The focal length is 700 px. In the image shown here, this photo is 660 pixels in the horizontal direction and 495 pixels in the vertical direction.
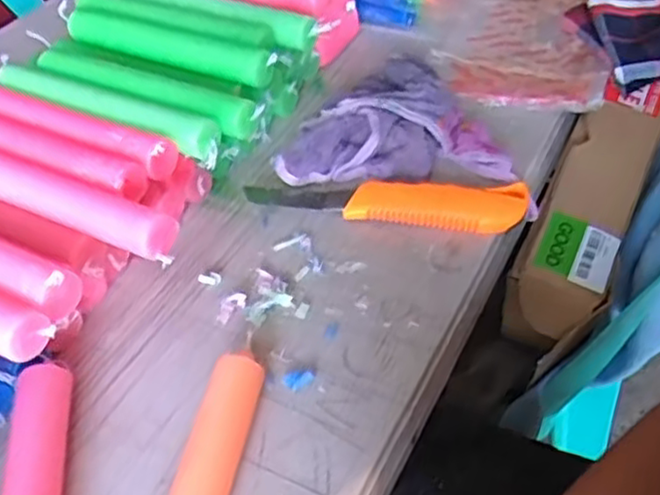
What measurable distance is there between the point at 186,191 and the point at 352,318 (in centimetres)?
16.5

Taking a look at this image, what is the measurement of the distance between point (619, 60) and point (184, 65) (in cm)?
35.7

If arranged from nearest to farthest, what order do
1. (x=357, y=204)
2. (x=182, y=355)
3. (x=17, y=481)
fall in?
(x=17, y=481), (x=182, y=355), (x=357, y=204)

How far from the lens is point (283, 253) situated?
492mm

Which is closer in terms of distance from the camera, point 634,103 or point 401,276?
point 401,276

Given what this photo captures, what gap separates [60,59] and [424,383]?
1.236ft

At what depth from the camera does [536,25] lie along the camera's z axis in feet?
2.141

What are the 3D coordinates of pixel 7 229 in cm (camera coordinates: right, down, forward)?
(-21.1, -1.2, 47.9)

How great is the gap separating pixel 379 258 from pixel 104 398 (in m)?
0.193

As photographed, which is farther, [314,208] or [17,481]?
[314,208]

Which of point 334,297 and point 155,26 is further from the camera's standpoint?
point 155,26

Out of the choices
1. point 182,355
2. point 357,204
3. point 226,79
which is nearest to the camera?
point 182,355

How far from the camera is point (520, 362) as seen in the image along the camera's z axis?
0.702 meters

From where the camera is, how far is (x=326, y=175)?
530 millimetres

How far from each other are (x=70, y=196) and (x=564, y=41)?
436 mm

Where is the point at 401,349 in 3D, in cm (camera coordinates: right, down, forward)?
(4.5, 6.4, 43.4)

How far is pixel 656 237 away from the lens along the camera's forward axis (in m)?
0.527

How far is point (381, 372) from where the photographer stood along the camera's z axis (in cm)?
42.3

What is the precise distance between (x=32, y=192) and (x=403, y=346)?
0.254 metres

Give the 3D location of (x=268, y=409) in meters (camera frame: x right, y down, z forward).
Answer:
(-0.035, 0.093, 0.410)

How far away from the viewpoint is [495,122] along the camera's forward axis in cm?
58.7

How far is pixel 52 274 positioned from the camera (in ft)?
1.295

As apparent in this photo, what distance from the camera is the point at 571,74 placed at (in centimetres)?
57.8
